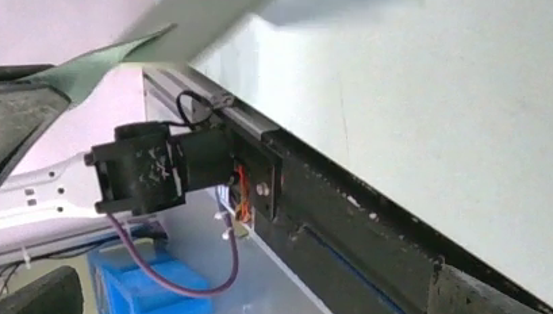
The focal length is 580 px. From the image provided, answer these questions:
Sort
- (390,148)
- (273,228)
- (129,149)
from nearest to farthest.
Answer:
1. (390,148)
2. (129,149)
3. (273,228)

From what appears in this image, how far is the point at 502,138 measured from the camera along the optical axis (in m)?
0.33

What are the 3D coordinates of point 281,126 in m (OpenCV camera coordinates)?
(0.005, -0.029, 0.575)

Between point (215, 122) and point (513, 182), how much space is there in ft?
1.24

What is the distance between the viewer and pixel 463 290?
0.402ft

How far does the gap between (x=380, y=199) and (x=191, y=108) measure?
0.34 metres

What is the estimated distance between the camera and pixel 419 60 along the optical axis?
373 millimetres

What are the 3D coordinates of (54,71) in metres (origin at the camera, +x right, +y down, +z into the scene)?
(-0.091, -0.035, 0.238)

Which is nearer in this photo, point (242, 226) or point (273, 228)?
point (273, 228)

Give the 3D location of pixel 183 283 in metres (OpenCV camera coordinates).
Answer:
(-0.132, 0.178, 0.805)

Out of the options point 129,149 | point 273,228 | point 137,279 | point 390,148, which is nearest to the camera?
point 390,148

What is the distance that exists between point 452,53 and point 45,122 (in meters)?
0.23

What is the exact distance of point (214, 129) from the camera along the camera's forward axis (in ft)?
2.06

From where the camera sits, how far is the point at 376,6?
40.1cm

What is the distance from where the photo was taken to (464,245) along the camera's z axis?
36.6cm

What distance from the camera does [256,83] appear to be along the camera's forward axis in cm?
57.3

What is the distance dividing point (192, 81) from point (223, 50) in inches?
4.23

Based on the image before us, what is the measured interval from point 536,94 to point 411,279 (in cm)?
16.4

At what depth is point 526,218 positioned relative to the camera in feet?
1.05

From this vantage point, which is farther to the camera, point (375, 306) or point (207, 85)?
point (207, 85)

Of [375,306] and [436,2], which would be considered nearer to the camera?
[436,2]

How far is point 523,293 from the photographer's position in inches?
13.14

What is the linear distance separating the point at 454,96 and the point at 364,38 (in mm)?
92
